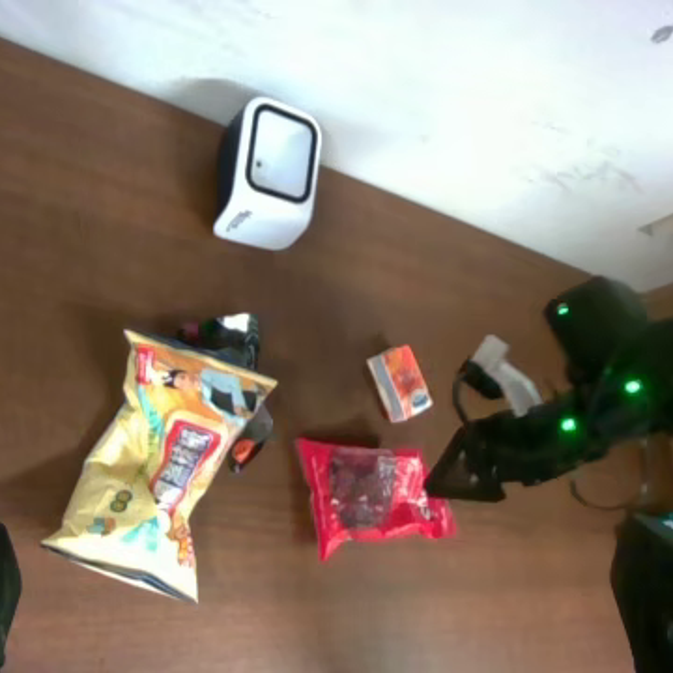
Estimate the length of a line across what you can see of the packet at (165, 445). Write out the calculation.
Physical size ~ 17.3 cm
Edge pixels: (117, 578), (199, 354)
Apparent size = sqrt((199 - 117)**2 + (578 - 354)**2) = 239 px
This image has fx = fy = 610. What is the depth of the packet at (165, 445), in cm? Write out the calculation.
Distance = focal length * physical size / apparent size = 610 * 17.3 / 239 = 44.2 cm
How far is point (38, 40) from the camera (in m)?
0.548
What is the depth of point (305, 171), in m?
0.603
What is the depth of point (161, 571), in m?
0.436
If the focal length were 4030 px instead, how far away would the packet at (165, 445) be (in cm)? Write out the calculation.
Distance = focal length * physical size / apparent size = 4030 * 17.3 / 239 = 291.7 cm
